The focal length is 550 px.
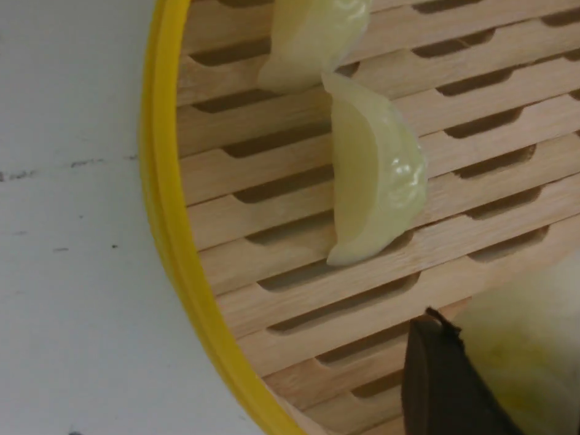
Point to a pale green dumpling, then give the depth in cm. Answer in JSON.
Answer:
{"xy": [533, 333], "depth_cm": 10.8}

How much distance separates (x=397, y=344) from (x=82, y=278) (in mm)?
105

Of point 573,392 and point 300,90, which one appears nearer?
point 573,392

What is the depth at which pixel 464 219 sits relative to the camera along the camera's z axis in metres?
0.19

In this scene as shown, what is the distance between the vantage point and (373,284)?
0.18 m

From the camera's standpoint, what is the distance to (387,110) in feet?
0.54

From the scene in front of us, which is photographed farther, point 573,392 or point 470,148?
point 470,148

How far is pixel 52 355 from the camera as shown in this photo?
0.18 meters

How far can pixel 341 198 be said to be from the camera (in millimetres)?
165

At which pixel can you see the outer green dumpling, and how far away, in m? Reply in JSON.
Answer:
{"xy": [316, 40], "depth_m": 0.159}

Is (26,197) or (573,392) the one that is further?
(26,197)

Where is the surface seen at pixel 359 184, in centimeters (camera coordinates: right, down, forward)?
(2.0, -1.0, 15.9)

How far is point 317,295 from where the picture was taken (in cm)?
17.2

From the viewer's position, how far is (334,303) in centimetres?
17.4

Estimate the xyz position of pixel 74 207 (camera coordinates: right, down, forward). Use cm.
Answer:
(-7.0, -0.3, 18.0)

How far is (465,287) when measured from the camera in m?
0.19

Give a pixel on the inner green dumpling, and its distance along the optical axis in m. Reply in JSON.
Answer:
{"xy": [376, 172], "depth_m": 0.156}

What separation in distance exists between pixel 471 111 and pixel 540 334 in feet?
0.32

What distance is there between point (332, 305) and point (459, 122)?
0.244ft

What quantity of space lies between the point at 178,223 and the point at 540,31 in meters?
0.15
